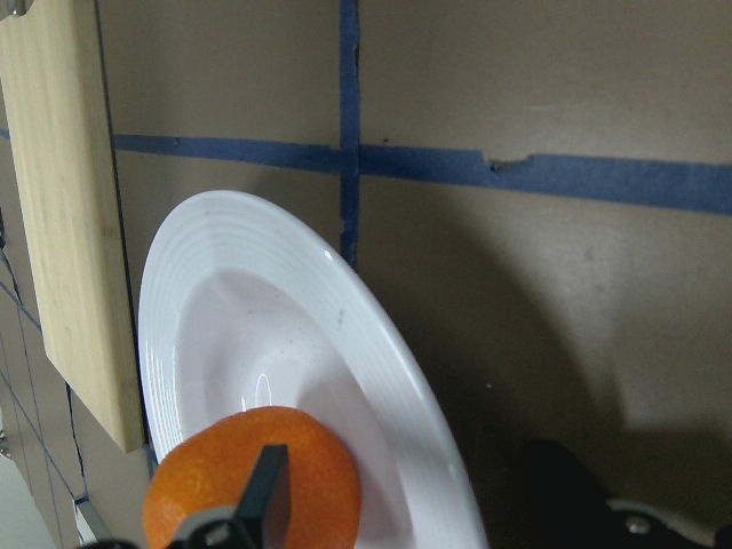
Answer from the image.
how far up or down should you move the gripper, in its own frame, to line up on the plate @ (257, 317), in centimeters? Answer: 3.3 cm up.
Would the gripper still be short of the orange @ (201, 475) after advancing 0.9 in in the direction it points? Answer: Nope.
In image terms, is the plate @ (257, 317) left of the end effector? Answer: Yep.
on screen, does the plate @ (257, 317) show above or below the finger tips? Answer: Above.
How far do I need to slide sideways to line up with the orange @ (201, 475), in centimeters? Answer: 6.6 cm left.
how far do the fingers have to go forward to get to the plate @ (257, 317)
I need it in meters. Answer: Roughly 0.063 m.
